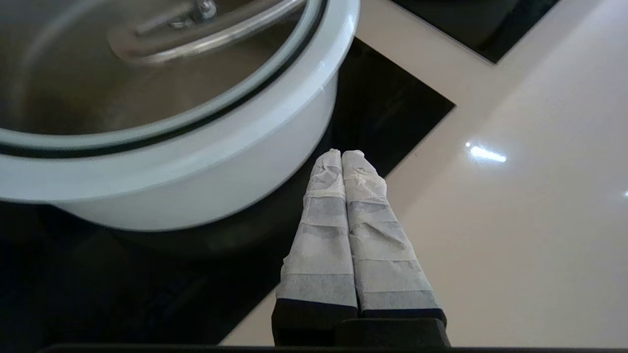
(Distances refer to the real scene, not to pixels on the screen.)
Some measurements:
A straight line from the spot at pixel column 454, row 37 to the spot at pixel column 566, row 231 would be 26.1 cm long.
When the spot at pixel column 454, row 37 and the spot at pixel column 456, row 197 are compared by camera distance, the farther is the spot at pixel column 454, row 37.
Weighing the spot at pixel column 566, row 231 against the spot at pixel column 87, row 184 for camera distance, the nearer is the spot at pixel column 87, row 184.
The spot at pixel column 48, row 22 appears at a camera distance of 32.3 cm.
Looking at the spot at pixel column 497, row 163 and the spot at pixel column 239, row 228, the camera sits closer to the spot at pixel column 239, row 228.
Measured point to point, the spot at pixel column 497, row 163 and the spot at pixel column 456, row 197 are 6.6 cm apart.
